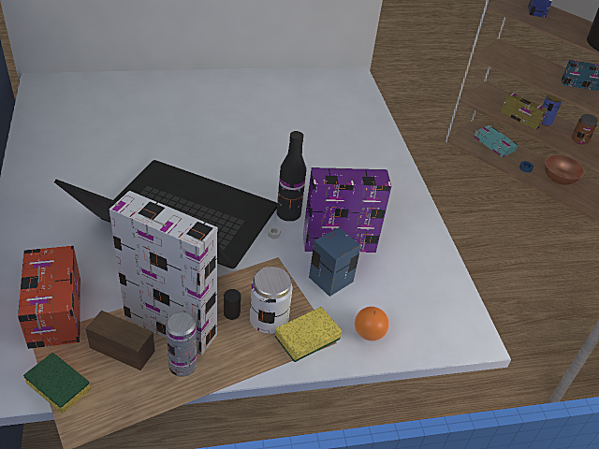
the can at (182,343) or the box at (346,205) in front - The can.
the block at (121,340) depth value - 4 feet.
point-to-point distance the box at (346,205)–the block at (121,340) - 2 feet.
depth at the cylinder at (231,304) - 4 feet.
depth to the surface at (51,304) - 4 feet.
